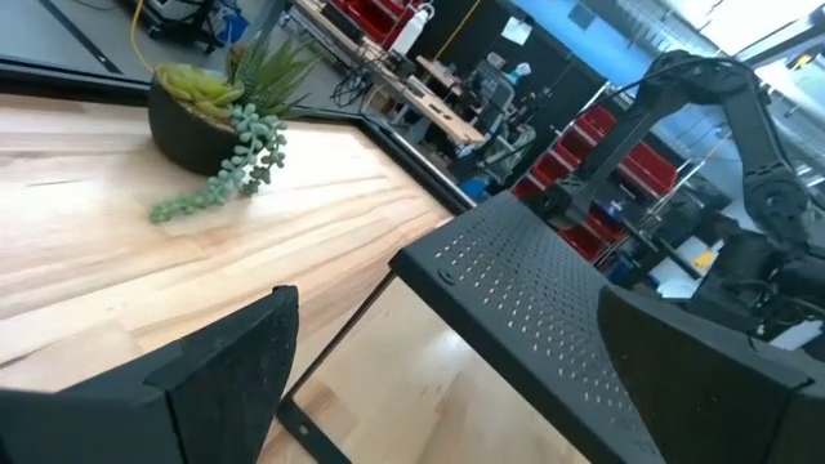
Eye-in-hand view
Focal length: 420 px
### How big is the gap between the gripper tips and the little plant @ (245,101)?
32.1 cm

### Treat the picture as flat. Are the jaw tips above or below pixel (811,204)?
below

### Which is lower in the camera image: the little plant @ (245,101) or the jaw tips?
the jaw tips

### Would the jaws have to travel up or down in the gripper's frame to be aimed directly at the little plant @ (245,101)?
up

